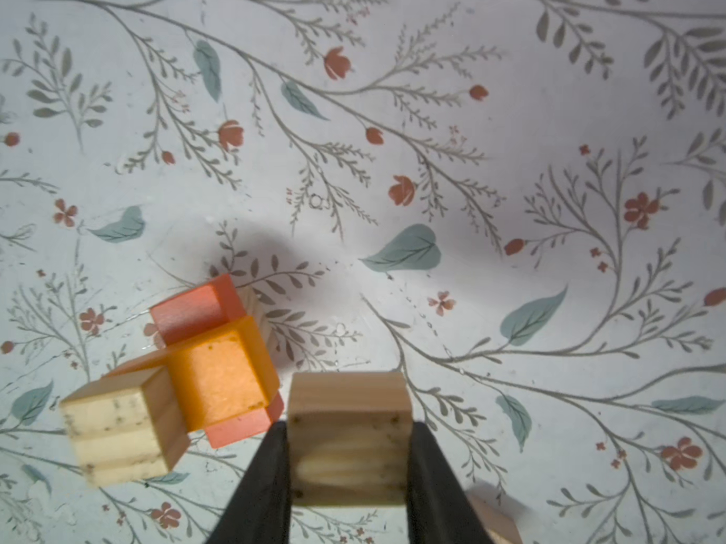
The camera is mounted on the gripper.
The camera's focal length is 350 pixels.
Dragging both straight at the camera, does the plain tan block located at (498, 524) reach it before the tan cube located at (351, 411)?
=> no
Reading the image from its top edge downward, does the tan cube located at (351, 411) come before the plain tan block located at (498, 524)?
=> yes
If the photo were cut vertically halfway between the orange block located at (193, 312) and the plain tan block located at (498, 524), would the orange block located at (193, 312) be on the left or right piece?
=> left
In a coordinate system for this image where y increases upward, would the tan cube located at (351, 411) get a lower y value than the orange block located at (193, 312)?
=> yes
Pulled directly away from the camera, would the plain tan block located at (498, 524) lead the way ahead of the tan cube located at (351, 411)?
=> yes
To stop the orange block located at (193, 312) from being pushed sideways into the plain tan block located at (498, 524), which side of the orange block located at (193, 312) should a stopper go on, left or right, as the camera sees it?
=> right
